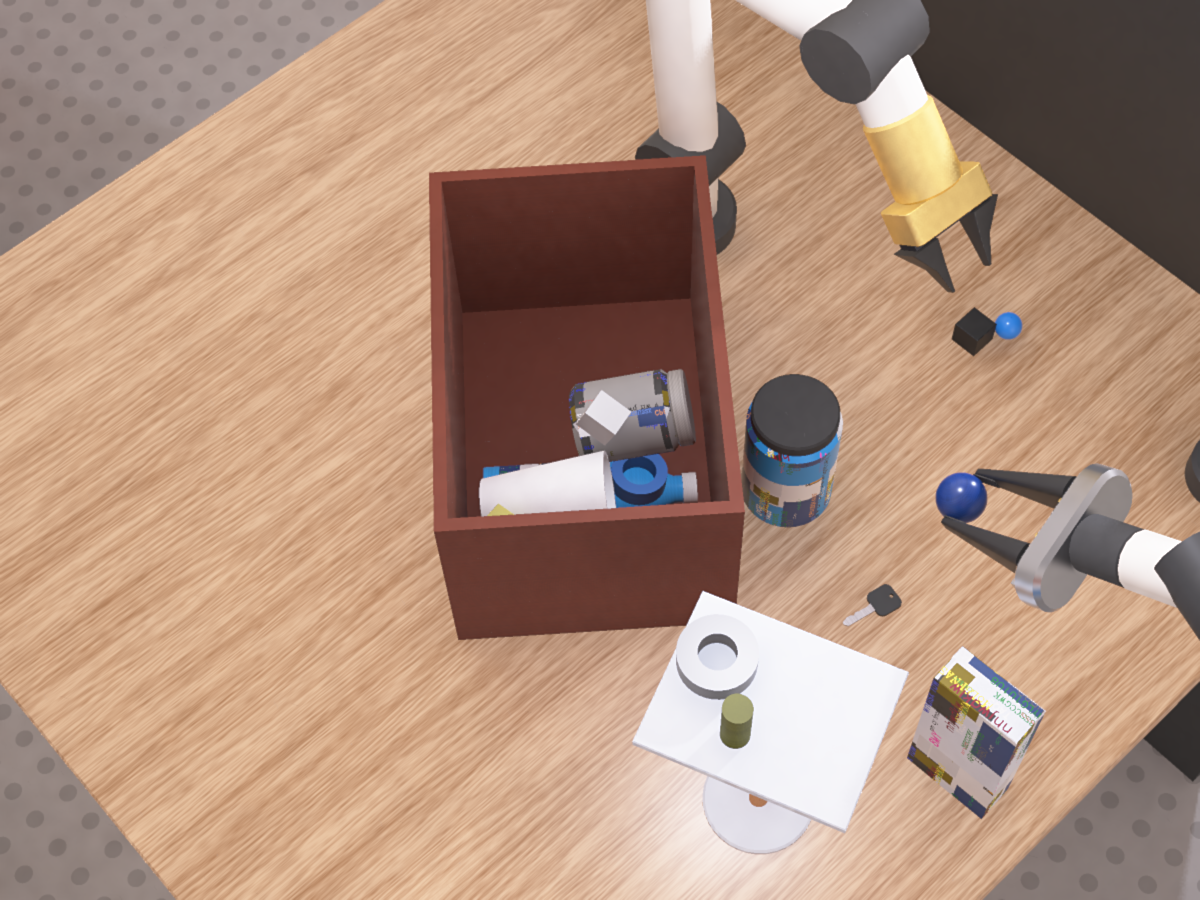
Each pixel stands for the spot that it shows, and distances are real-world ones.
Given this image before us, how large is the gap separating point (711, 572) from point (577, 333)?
366 mm

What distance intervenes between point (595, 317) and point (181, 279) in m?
0.441

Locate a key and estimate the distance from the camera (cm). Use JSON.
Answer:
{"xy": [877, 604], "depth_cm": 172.4}

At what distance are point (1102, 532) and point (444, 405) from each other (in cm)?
56.2

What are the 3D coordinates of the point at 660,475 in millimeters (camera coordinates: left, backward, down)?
(-56, -1706, 24)

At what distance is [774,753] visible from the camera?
4.670 ft

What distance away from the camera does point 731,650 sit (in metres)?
1.468

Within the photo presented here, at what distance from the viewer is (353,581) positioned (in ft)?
5.754

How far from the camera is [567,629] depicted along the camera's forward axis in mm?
1714

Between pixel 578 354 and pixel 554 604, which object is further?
pixel 578 354

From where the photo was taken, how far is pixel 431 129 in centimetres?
203.0

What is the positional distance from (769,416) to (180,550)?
1.919 feet

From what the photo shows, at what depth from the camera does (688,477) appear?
174.4 cm

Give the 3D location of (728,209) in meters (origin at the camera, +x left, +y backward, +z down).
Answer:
(-0.134, -1.921, -0.252)

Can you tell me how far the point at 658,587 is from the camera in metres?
1.647

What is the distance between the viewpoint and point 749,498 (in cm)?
175.7

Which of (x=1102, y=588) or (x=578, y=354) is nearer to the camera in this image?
(x=1102, y=588)

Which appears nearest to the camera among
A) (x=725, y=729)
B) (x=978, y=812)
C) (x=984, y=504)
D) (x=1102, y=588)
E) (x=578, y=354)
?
(x=725, y=729)
